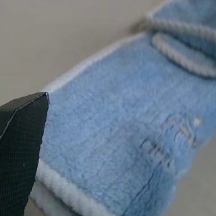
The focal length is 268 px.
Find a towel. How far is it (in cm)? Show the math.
Location: (170, 118)
Edge pixels: (79, 64), (200, 147)
Size in the image = sqrt((200 - 79)^2 + (147 - 64)^2) = 147 px
Actual size: about 11.0 cm
Distance from the camera = focal length * actual size / size in the image = 268 * 11.0 / 147 = 20.1 cm
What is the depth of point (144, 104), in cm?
19.0
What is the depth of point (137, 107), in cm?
18.7
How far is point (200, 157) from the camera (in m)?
0.168
